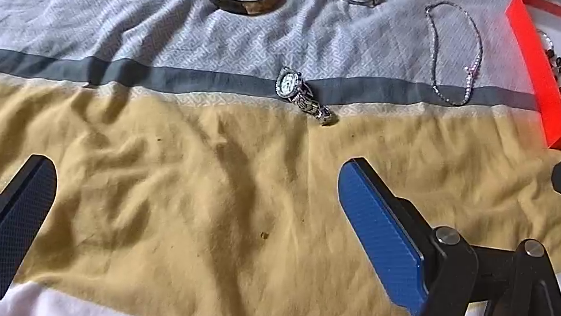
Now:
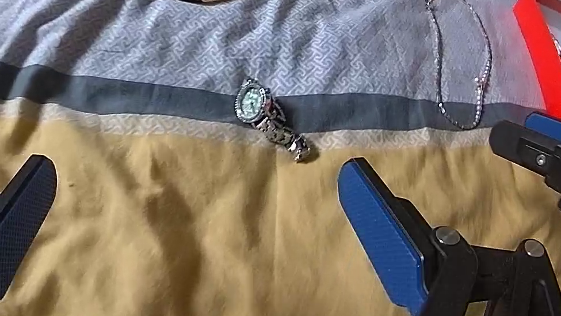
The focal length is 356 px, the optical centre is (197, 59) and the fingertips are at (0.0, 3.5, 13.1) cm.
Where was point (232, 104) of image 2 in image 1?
[273, 85]
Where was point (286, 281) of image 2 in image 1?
[317, 204]
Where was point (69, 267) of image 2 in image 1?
[158, 196]
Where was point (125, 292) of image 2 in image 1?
[202, 209]
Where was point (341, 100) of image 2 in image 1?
[353, 82]
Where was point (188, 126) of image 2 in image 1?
[243, 99]
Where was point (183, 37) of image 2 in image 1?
[235, 39]
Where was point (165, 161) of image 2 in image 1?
[227, 122]
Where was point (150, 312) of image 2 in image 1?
[221, 222]
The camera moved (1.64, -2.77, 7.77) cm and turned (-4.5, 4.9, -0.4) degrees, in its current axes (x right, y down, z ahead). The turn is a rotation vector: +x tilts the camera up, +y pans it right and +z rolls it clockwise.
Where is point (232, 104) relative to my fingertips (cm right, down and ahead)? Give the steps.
In image 1: (273, 85)
Lens distortion: small
Corrected for the turn = (273, 85) rotated by (4.5, -4.9, 0.4) degrees = (241, 57)
Parallax in y = 57 - 104 = -47 px
Pixels from centre = 57 - 59 = -2 px
Depth = (focal length * move down - pixels from centre * move ahead) / parallax = (356 * (-2.77) - (-2) * 7.77) / (-47) = (-986.12 - (-15.54)) / (-47) = -970.58 / (-47) = 20.7 cm
Right of the camera = (x - centre x) * depth / focal length = (232 - 197) * 20.7 / 356 = 2.0 cm
Down from the camera = (y - centre y) * depth / focal length = (104 - 59) * 20.7 / 356 = 2.6 cm
From the fingertips = (right, down, depth) - fingertips = (2.0, 2.6, 20.7) - (0.0, 3.5, 13.1) = (2.0, -0.9, 7.6) cm
Between the fingers? no
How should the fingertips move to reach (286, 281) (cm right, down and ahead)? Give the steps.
In image 1: (317, 204)
Lens distortion: too large to triangulate
Depth: about 14.1 cm
Right of the camera: about 4.3 cm
Down from the camera: about 10.5 cm
From the fingertips = (right, down, depth) - fingertips = (4.3, 10.5, 14.1) - (0.0, 3.5, 13.1) = (4.3, 7.0, 1.0) cm
Between the fingers? no
